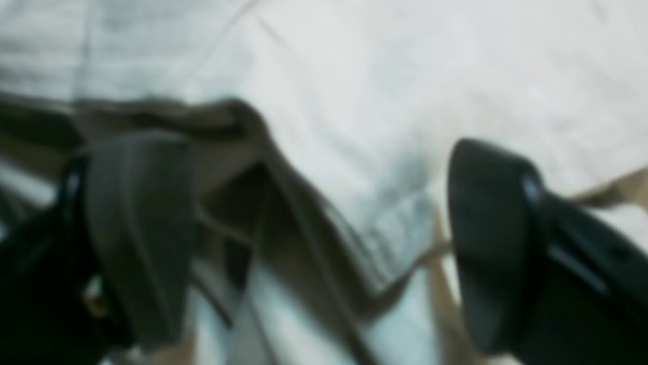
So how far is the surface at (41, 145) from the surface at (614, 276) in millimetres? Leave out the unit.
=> 129
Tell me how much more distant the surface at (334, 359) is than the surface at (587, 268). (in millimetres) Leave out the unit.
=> 48
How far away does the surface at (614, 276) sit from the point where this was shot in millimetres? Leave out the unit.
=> 66
